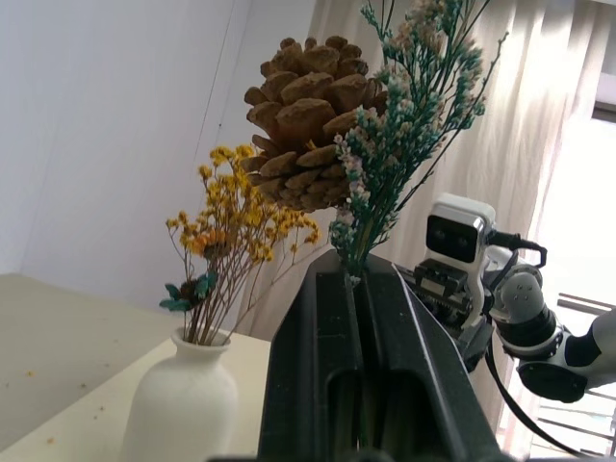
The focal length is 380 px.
Quick one: depth of the surface at (381, 151)?
3.2 inches
Estimate the camera's range to the surface at (50, 440).
13.5 inches
how far behind the surface at (401, 323), depth-wise, is the surface at (469, 248)?
8.3 inches
Determine the distance from the pinecone at (303, 120) to the surface at (469, 248).
8.5 inches
